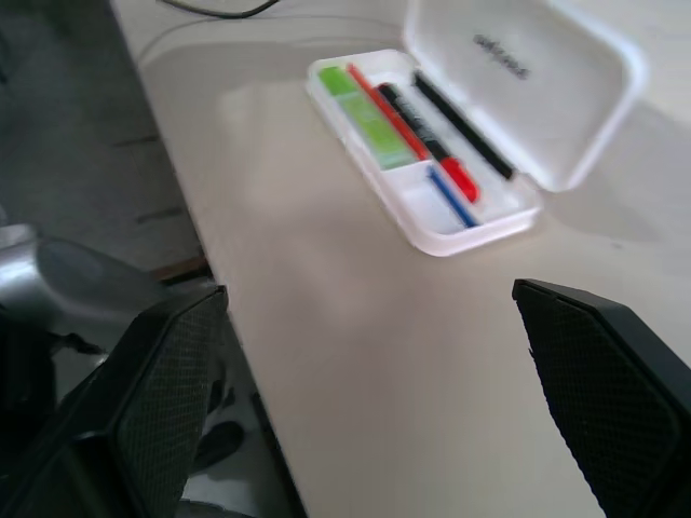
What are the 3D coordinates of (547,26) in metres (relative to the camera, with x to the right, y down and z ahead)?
(0.113, -0.127, 0.229)

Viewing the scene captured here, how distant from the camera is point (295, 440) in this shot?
0.184 metres

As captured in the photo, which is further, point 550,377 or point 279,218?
point 279,218

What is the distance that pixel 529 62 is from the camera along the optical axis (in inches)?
9.69

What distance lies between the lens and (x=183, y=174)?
28.3 cm

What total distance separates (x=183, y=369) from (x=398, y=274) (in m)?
0.175

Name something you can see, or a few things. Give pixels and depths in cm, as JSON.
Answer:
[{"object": "thin black pen", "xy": [463, 123], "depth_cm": 30.3}]

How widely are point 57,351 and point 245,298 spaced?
25.5cm

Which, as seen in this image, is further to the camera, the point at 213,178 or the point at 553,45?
the point at 213,178

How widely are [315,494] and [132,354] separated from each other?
13.5 cm

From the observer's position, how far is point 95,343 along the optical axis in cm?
39.8

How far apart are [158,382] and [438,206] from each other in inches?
8.95

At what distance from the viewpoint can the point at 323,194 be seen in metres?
0.276

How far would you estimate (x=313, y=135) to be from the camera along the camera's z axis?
0.314 metres

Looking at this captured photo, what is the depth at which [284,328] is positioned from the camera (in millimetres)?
215

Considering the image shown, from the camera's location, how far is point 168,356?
7.0 centimetres

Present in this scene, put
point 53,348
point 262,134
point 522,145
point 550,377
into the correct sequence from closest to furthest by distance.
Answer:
point 550,377 → point 522,145 → point 262,134 → point 53,348

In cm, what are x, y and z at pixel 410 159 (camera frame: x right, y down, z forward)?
(4.6, -6.5, 27.8)
